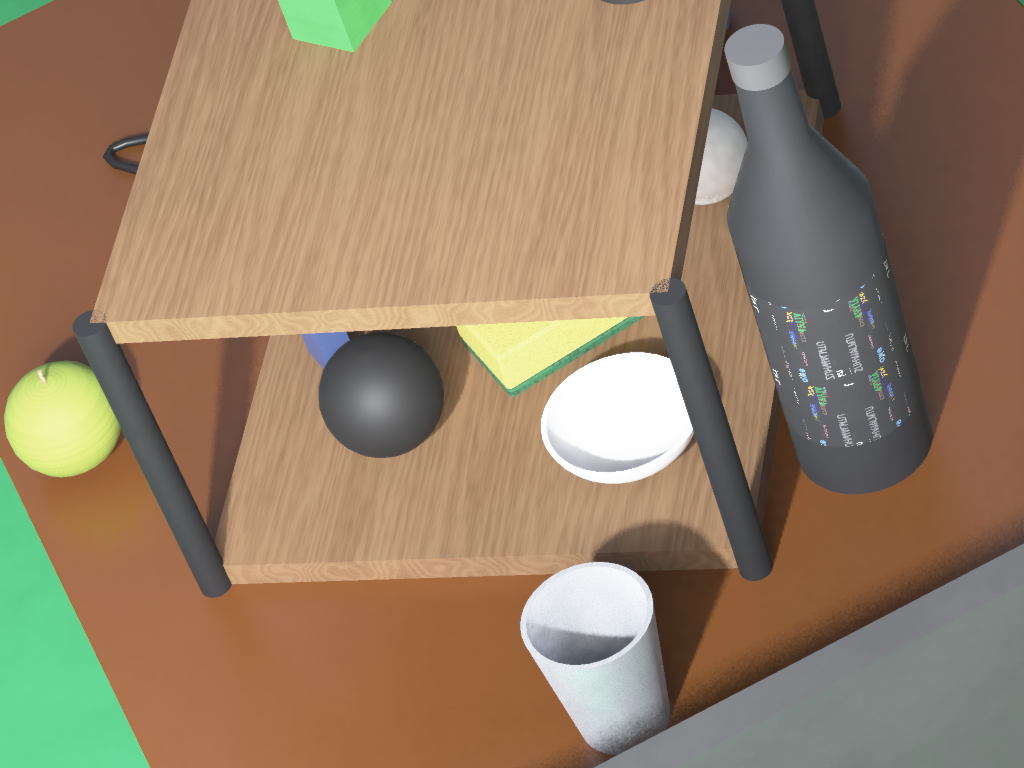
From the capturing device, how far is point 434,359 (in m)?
2.176

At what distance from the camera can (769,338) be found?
6.500ft

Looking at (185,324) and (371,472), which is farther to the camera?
(371,472)

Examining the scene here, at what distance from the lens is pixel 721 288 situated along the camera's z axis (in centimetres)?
215.6

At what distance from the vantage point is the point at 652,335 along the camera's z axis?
2.145m

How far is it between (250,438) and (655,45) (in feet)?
1.156

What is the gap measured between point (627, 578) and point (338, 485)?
0.249 m

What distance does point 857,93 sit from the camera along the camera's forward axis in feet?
7.417

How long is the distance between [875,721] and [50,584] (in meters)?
1.544

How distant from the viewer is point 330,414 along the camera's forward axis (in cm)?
209.7

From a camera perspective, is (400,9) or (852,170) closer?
(852,170)

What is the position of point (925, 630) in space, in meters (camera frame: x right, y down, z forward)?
(0.180, 0.107, 1.643)

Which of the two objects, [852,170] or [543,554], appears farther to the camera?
[543,554]

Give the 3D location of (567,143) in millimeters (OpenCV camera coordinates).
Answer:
(29, -126, 1968)

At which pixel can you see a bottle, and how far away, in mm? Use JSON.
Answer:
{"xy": [821, 286], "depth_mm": 1931}

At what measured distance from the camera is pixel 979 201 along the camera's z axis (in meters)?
2.175

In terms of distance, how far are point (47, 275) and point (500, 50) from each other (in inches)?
16.85

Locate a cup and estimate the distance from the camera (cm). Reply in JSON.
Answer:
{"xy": [600, 653], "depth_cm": 198.4}

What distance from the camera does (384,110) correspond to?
2022mm
